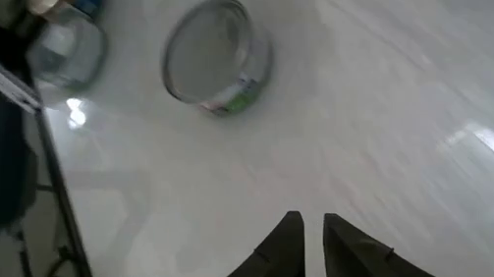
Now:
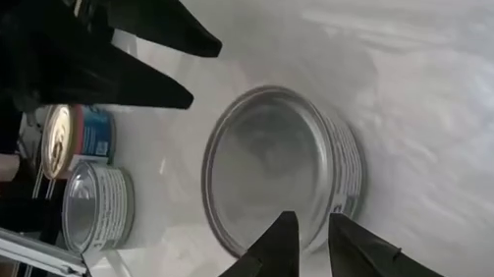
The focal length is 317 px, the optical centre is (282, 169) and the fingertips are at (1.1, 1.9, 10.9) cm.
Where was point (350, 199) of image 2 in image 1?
[253, 81]
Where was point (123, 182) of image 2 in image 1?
[99, 40]
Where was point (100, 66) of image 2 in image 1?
out of view
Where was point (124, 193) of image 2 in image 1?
[97, 48]
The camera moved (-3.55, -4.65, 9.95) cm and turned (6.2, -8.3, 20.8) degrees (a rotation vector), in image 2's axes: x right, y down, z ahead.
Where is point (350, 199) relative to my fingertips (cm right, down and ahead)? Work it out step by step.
In image 1: (253, 81)
Lens distortion: small
With the camera's turn undone = (253, 81) rotated by (-6.2, 8.3, -20.8) degrees = (276, 124)
Parallax in y = 124 - 199 = -75 px
Pixels from centre = 124 - 169 = -45 px
Depth = (focal length * move down - pixels from centre * move ahead) / parallax = (317 * (-4.65) - (-45) * 9.95) / (-75) = (-1474.05 - (-447.75)) / (-75) = -1026.3 / (-75) = 13.7 cm
Right of the camera = (x - centre x) * depth / focal length = (350 - 282) * 13.7 / 317 = 2.9 cm
Down from the camera = (y - centre y) * depth / focal length = (199 - 169) * 13.7 / 317 = 1.3 cm
From the fingertips = (right, down, depth) - fingertips = (2.9, 1.3, 13.7) - (1.1, 1.9, 10.9) = (1.8, -0.6, 2.8) cm
Would the fingertips close on that exact spot? no
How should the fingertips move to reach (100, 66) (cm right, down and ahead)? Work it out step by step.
In image 1: out of view, so can't triangulate
Estimated depth ≈ 16.0 cm
Right of the camera ≈ -9.3 cm
Down from the camera ≈ -5.3 cm
From the fingertips = (right, down, depth) - fingertips = (-9.3, -5.3, 16.0) - (1.1, 1.9, 10.9) = (-10.4, -7.2, 5.1) cm
Would the fingertips close on that exact spot? no
